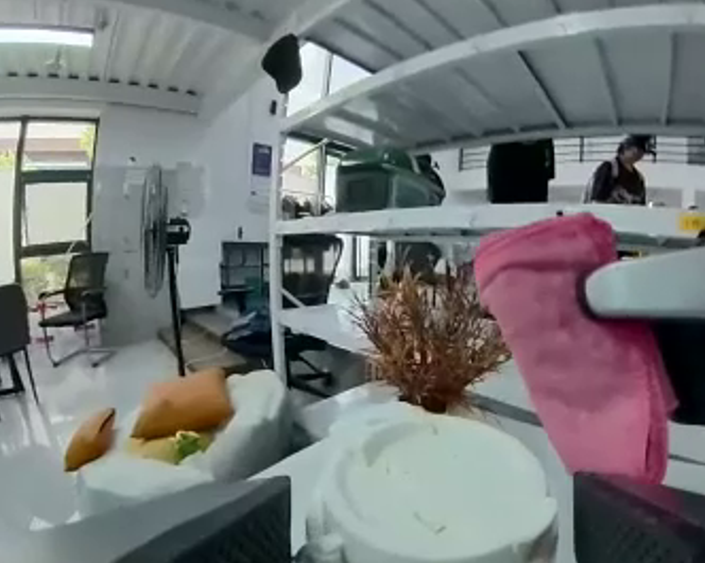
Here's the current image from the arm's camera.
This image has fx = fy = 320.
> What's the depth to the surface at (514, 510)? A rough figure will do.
6 cm
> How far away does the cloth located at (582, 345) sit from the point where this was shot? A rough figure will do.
11 cm
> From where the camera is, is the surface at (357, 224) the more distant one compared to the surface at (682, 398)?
Yes
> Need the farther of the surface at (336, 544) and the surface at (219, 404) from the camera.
The surface at (219, 404)
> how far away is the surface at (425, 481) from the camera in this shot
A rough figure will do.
7 cm
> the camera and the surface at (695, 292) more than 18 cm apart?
No
